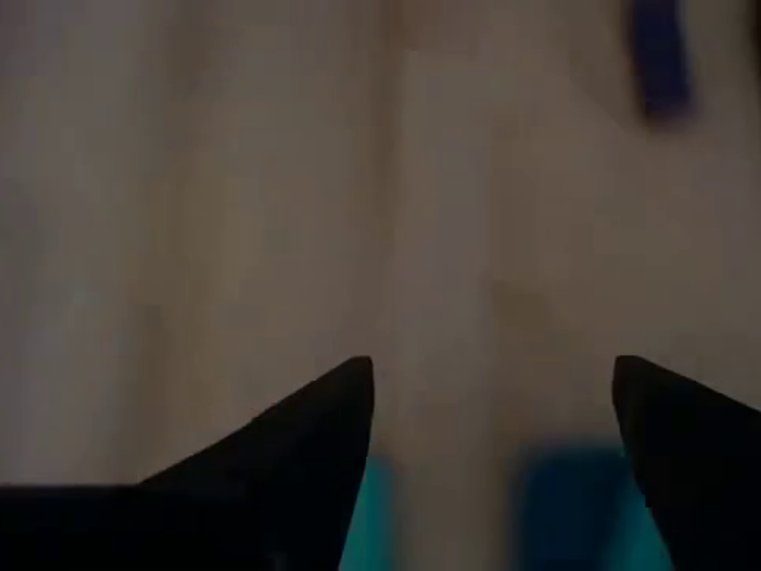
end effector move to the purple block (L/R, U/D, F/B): 0.101 m to the right / 0.078 m up / 0.194 m forward
